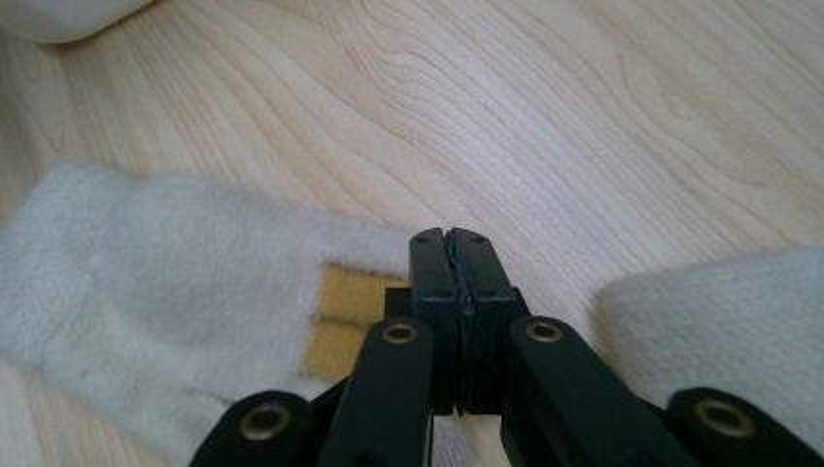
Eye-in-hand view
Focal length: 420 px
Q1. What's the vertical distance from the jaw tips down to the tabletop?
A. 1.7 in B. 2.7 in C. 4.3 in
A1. A. 1.7 in

